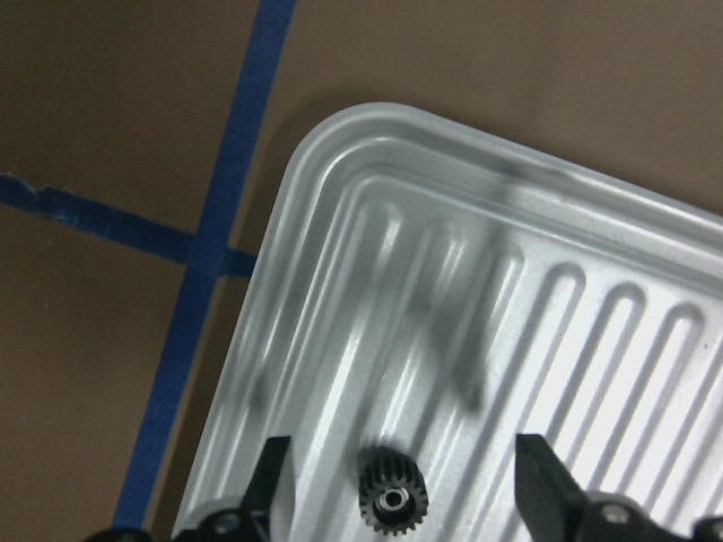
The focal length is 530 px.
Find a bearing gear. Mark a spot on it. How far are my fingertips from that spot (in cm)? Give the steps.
Where the fingertips would meet: at (402, 460), depth ≈ 16.0 cm
Bearing gear: at (392, 491), depth ≈ 16.4 cm
Ahead = object depth - fingertip depth = 16.4 - 16.0 = 0.4 cm
Right of the fingertips ≈ -0.3 cm
Down from the fingertips ≈ 1.1 cm
Straight-line distance = √(ahead² + right² + down²) = √(0.4² + (-0.3)² + 1.1²) = 1.2 cm
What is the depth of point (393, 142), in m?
0.15
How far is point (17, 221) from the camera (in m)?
0.16
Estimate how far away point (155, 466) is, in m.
0.17
